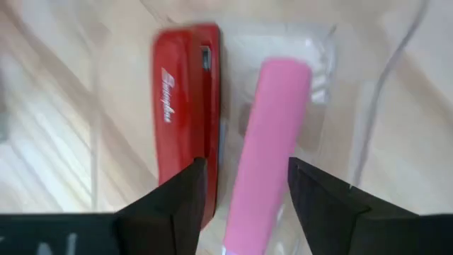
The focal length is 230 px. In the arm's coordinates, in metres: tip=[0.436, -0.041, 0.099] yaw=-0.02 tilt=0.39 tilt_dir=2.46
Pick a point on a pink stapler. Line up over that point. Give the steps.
Pink stapler: pixel (269, 148)
Where the gripper would land: (261, 156)
Offset right in the image ≈ 0.005 m
Offset up in the image ≈ 0.004 m
Image right, in the arm's axes = (cos(yaw), sin(yaw)) = (cos(-0.02), sin(-0.02)) = (1.000, -0.020)
Image up, in the arm's axes = (-sin(yaw), cos(yaw)) = (0.020, 1.000)
Move = offset right * image right + offset up * image up = 0.005 * (1.000, -0.020) + 0.004 * (0.020, 1.000) = (0.005, 0.004) m
Goal = tip + move = (0.436, -0.041) + (0.005, 0.004) = (0.441, -0.037) m
Length of the move = sqrt(0.005^2 + 0.004^2) = 0.006 m
Lined up already (within 0.02 m)? 0.006 < 0.02, so yes
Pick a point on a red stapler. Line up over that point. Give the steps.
Red stapler: pixel (185, 121)
Where the gripper would land: (261, 156)
Offset right in the image ≈ -0.056 m
Offset up in the image ≈ 0.018 m
Image right, in the arm's axes = (cos(yaw), sin(yaw)) = (cos(-0.02), sin(-0.02)) = (1.000, -0.020)
Image up, in the arm's axes = (-sin(yaw), cos(yaw)) = (0.020, 1.000)
Move = offset right * image right + offset up * image up = -0.056 * (1.000, -0.020) + 0.018 * (0.020, 1.000) = (-0.056, 0.019) m
Goal = tip + move = (0.436, -0.041) + (-0.056, 0.019) = (0.380, -0.022) m
Length of the move = sqrt((-0.056)^2 + 0.019^2) = 0.059 m
Lined up already (within 0.02 m)? 0.059 >= 0.02, so no
